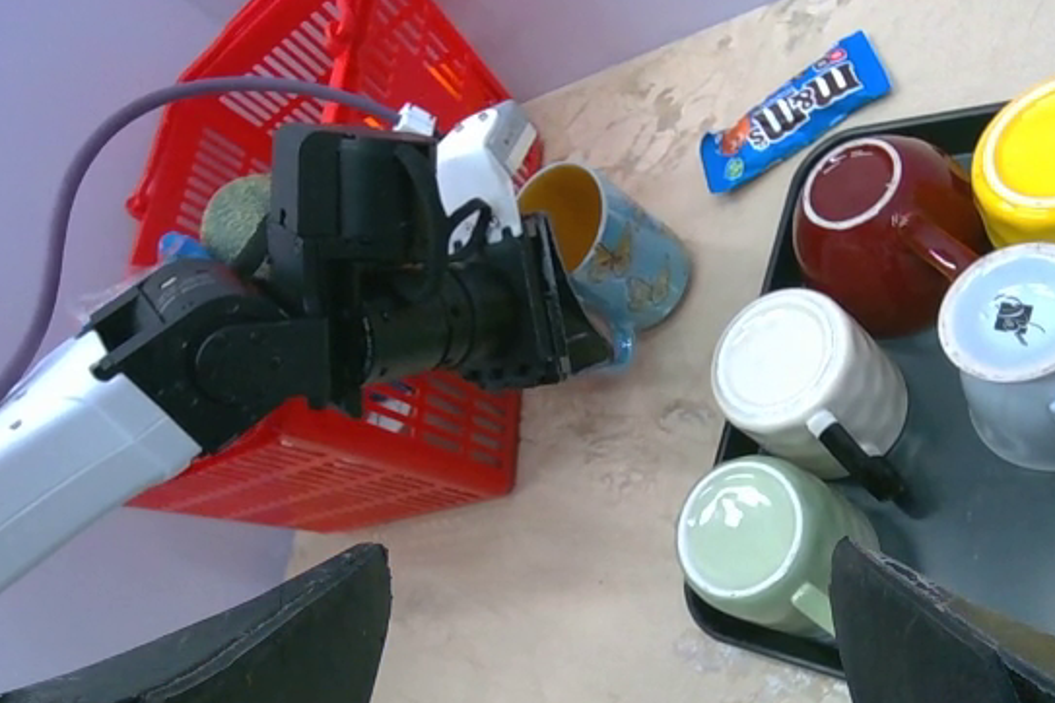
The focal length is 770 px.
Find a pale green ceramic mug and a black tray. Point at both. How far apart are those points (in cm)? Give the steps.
Pale green ceramic mug: at (760, 529), depth: about 37.8 cm
Black tray: at (1019, 542), depth: about 38.6 cm
Offset in the image plane: about 13.4 cm
Depth offset = 38.6 - 37.8 = 0.8 cm
Distance = sqrt(offset in the image plane^2 + depth offset^2) = sqrt(13.4^2 + 0.8^2) = 13.4 cm
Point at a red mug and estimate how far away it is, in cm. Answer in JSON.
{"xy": [884, 218], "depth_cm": 40.0}
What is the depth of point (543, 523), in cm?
59.6
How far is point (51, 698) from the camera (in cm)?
7.5
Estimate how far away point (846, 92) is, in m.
0.52
